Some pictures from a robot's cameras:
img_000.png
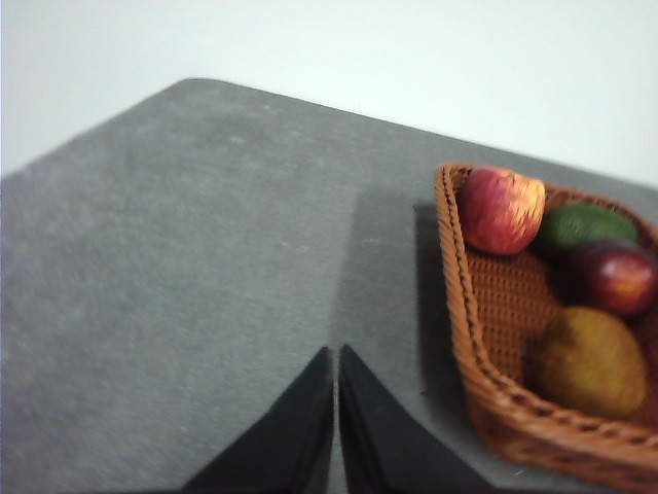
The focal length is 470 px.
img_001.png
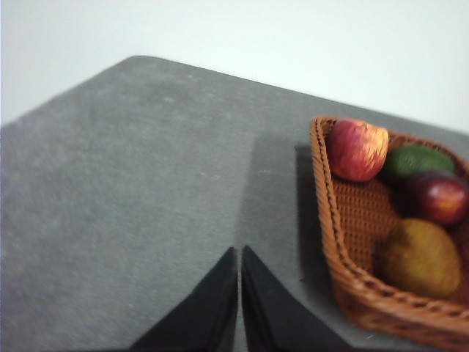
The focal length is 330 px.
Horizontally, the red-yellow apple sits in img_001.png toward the right.
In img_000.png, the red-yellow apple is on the right.
